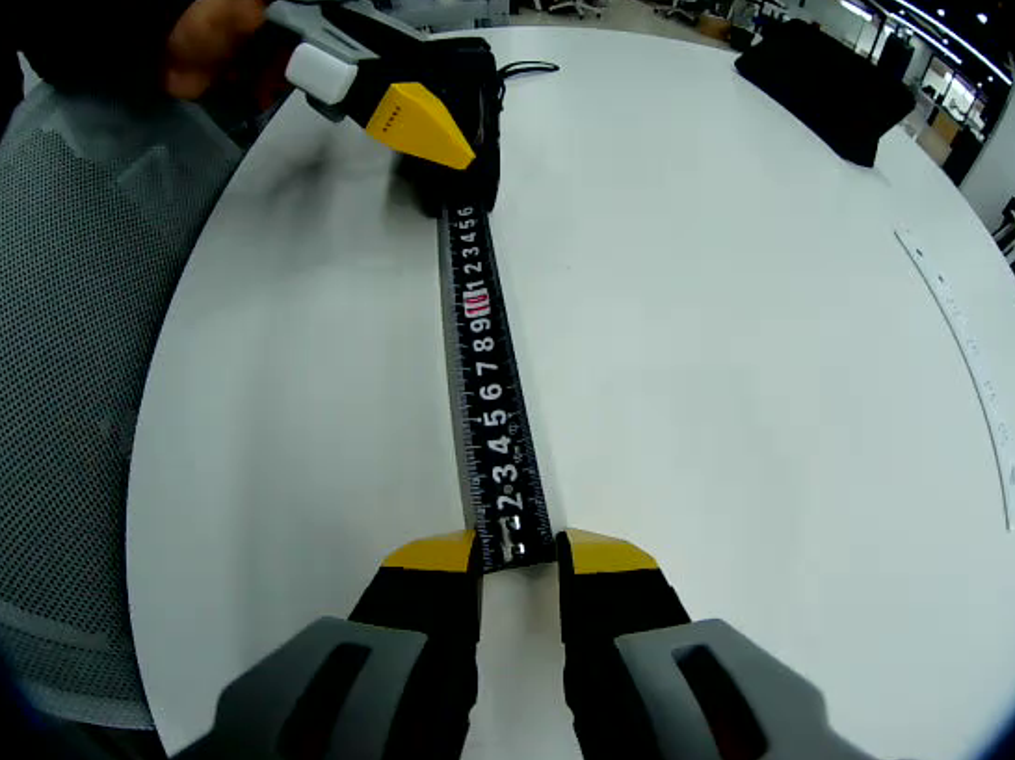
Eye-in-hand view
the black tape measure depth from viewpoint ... 129 mm
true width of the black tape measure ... 24 mm
